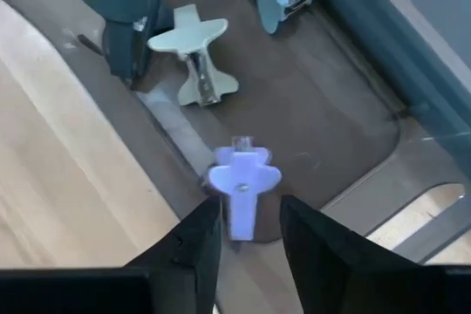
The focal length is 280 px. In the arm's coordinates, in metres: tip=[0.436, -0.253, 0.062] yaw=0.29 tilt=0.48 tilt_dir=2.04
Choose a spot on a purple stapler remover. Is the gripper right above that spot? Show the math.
Purple stapler remover: at (242, 184)
Spot straight below the gripper: (255, 204)
Gap right in the image ≈ -0.006 m
Gap up in the image ≈ 0.009 m
Image right, in the arm's axes = (cos(yaw), sin(yaw)) = (cos(0.29), sin(0.29)) = (0.958, 0.286)
Image up, in the arm's axes = (-sin(yaw), cos(yaw)) = (-0.286, 0.958)
Move = gap right × image right + gap up × image up = -0.006 × (0.958, 0.286) + 0.009 × (-0.286, 0.958) = (-0.008, 0.007) m
Goal = tip + move = (0.436, -0.253) + (-0.008, 0.007) = (0.428, -0.246) m
Length of the move = √((-0.008)² + 0.007²) = 0.011 m
Lined up (within 0.02 m)? 0.011 < 0.02, so yes
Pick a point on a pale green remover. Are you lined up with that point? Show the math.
Pale green remover: at (192, 39)
Spot straight below the gripper: (255, 204)
Gap right in the image ≈ -0.029 m
Gap up in the image ≈ 0.077 m
Image right, in the arm's axes = (cos(yaw), sin(yaw)) = (cos(0.29), sin(0.29)) = (0.958, 0.286)
Image up, in the arm's axes = (-sin(yaw), cos(yaw)) = (-0.286, 0.958)
Move = gap right × image right + gap up × image up = -0.029 × (0.958, 0.286) + 0.077 × (-0.286, 0.958) = (-0.050, 0.065) m
Goal = tip + move = (0.436, -0.253) + (-0.050, 0.065) = (0.386, -0.188) m
Length of the move = √((-0.050)² + 0.065²) = 0.082 m
Lined up (within 0.02 m)? 0.082 ≥ 0.02, so no
